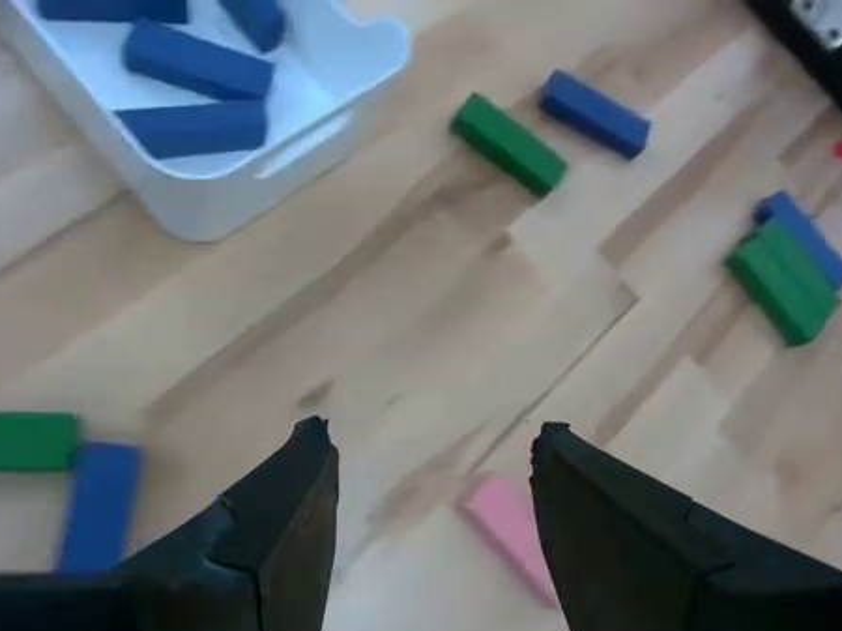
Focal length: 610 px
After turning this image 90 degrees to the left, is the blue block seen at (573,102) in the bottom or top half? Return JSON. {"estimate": "top"}
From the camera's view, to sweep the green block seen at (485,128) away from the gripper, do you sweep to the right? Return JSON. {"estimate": "yes"}
